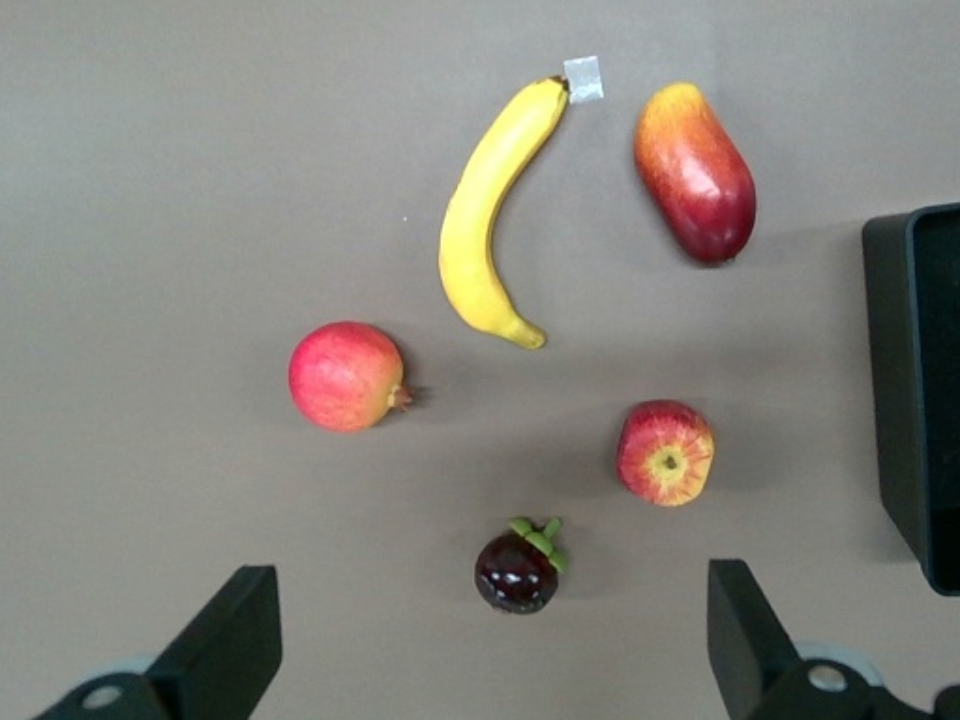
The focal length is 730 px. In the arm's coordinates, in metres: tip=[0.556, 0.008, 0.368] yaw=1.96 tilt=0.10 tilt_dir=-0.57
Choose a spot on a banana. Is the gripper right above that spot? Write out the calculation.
Banana: at (524, 126)
Going straight down, the gripper lands at: (573, 313)
Offset right in the image ≈ -0.030 m
Offset up in the image ≈ 0.132 m
Image right, in the arm's axes = (cos(yaw), sin(yaw)) = (cos(1.96), sin(1.96)) = (-0.379, 0.925)
Image up, in the arm's axes = (-sin(yaw), cos(yaw)) = (-0.925, -0.379)
Move = offset right × image right + offset up × image up = -0.030 × (-0.379, 0.925) + 0.132 × (-0.925, -0.379) = (-0.111, -0.078) m
New position = tip + move = (0.556, 0.008) + (-0.111, -0.078) = (0.445, -0.070) m
Distance to move = √((-0.111)² + (-0.078)²) = 0.136 m
Lined up (within 0.02 m)? 0.136 ≥ 0.02, so no
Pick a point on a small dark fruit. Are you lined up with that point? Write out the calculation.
Small dark fruit: at (520, 567)
Going straight down, the gripper lands at: (573, 313)
Offset right in the image ≈ -0.039 m
Offset up in the image ≈ -0.173 m
Image right, in the arm's axes = (cos(yaw), sin(yaw)) = (cos(1.96), sin(1.96)) = (-0.379, 0.925)
Image up, in the arm's axes = (-sin(yaw), cos(yaw)) = (-0.925, -0.379)
Move = offset right × image right + offset up × image up = -0.039 × (-0.379, 0.925) + (-0.173) × (-0.925, -0.379) = (0.175, 0.029) m
New position = tip + move = (0.556, 0.008) + (0.175, 0.029) = (0.731, 0.037) m
Distance to move = √(0.175² + 0.029²) = 0.177 m
Lined up (within 0.02 m)? 0.177 ≥ 0.02, so no
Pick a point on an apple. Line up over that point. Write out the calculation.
Apple: at (664, 447)
Going straight down, the gripper lands at: (573, 313)
Offset right in the image ≈ 0.062 m
Offset up in the image ≈ -0.079 m
Image right, in the arm's axes = (cos(yaw), sin(yaw)) = (cos(1.96), sin(1.96)) = (-0.379, 0.925)
Image up, in the arm's axes = (-sin(yaw), cos(yaw)) = (-0.925, -0.379)
Move = offset right × image right + offset up × image up = 0.062 × (-0.379, 0.925) + (-0.079) × (-0.925, -0.379) = (0.050, 0.087) m
New position = tip + move = (0.556, 0.008) + (0.050, 0.087) = (0.606, 0.095) m
Distance to move = √(0.050² + 0.087²) = 0.100 m
Lined up to begin with (within 0.02 m)? 0.100 ≥ 0.02, so no
